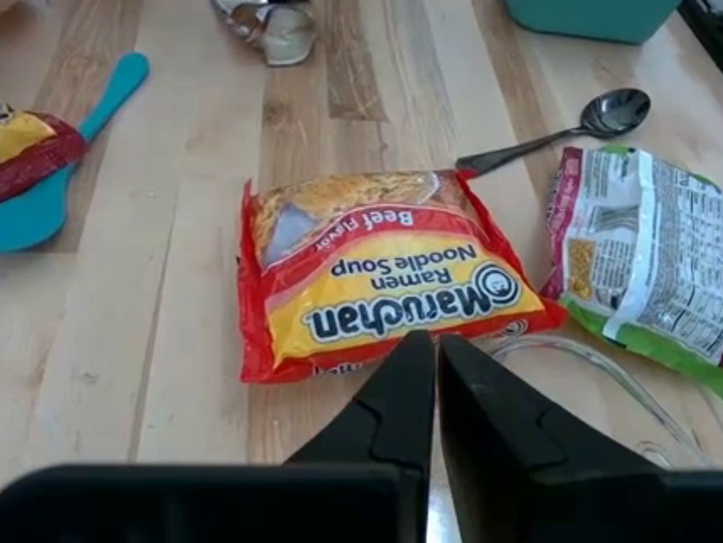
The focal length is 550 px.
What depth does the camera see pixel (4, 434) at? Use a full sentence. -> From the viewpoint of this photo, pixel (4, 434) is 22.7 centimetres away.
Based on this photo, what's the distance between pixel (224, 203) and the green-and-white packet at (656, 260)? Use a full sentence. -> The vector from pixel (224, 203) to the green-and-white packet at (656, 260) has a length of 23.2 centimetres.
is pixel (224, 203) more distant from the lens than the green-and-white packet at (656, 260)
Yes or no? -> Yes.
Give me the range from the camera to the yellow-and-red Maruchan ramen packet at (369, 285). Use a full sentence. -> The distance from the camera to the yellow-and-red Maruchan ramen packet at (369, 285) comes out to 24.0 centimetres.
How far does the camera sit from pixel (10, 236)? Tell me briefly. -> Along the camera's viewing axis, pixel (10, 236) is 26.6 centimetres out.
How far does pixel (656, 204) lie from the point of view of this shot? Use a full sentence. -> Seen from the camera, pixel (656, 204) lies at a depth of 29.4 centimetres.
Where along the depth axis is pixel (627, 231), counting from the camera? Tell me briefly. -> By my estimate, pixel (627, 231) is 28.1 centimetres from the camera.
